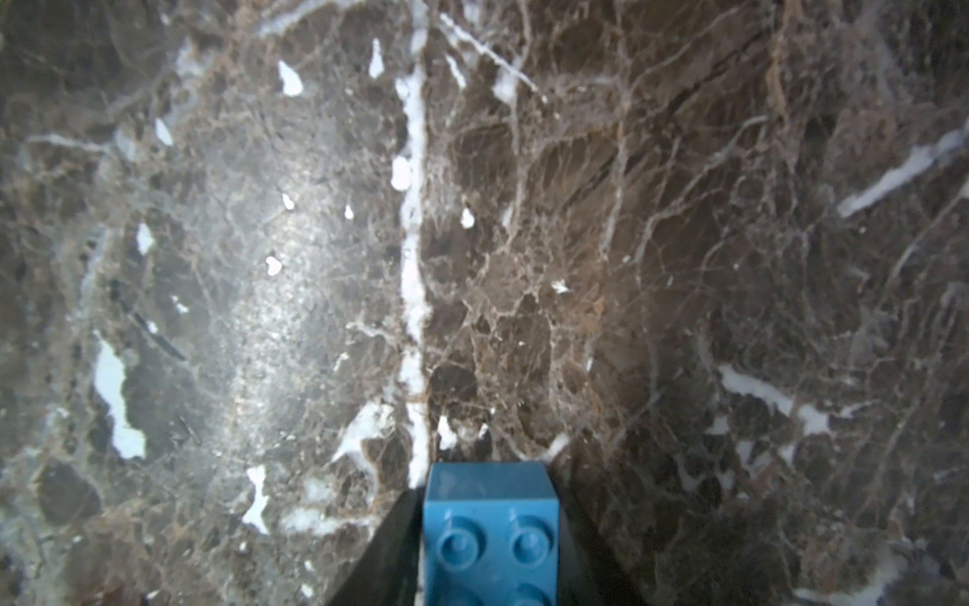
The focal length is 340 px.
Quick sanity check: is the blue brick at pixel (490, 529) closer than 1.3 inches to the end effector tips?
(A) No
(B) Yes
=> B
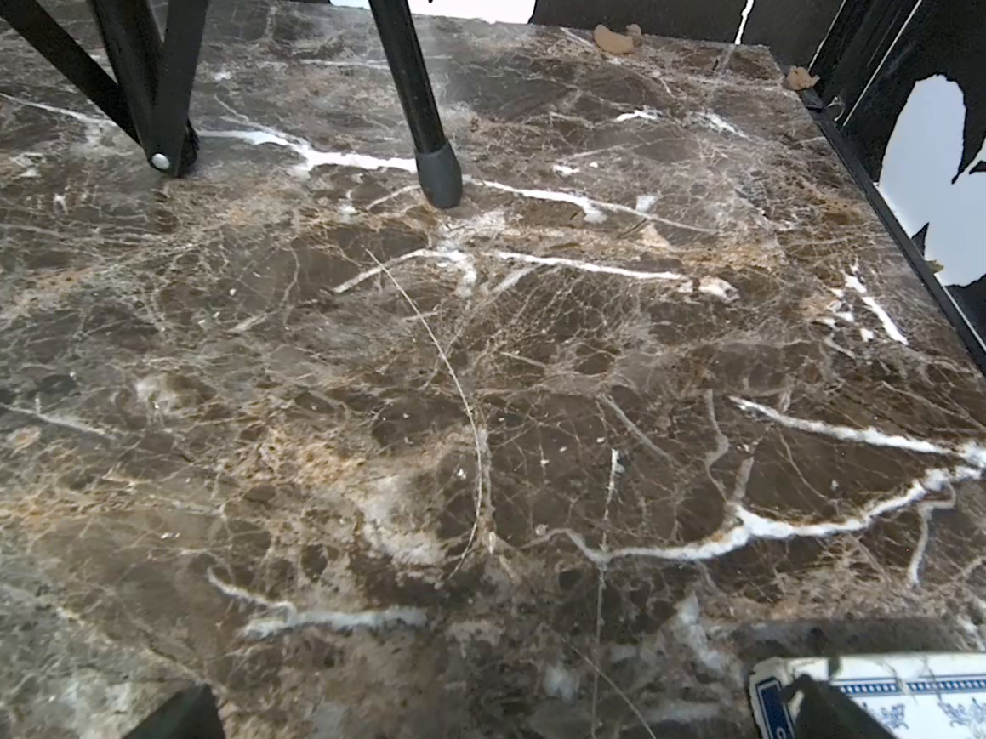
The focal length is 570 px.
Quick sanity check: is the blue-and-white card box at pixel (943, 737) closer than 10 inches to the end effector tips?
(A) No
(B) Yes
=> B
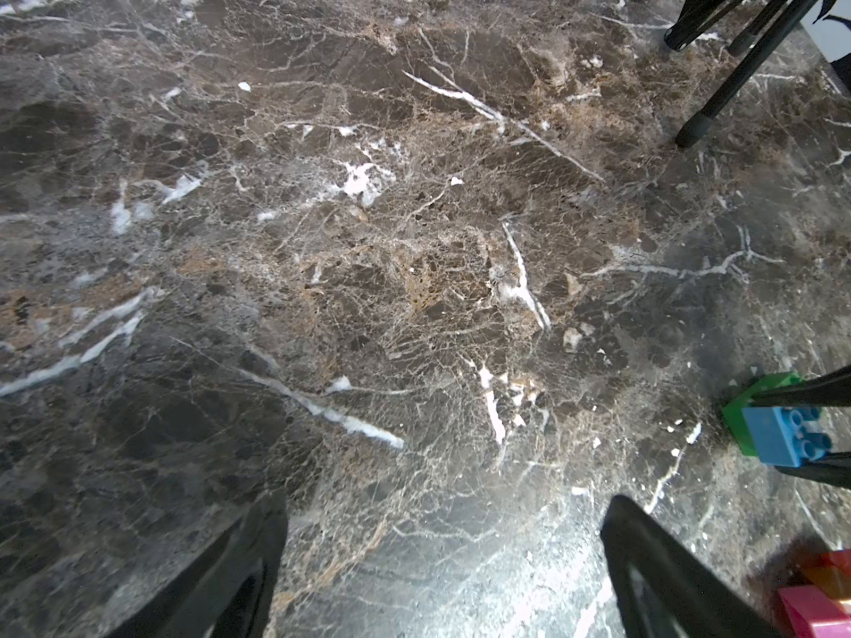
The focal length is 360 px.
Quick sanity check: is the green brick at pixel (734, 422) closer than 5.8 inches to the end effector tips?
(A) No
(B) Yes
=> A
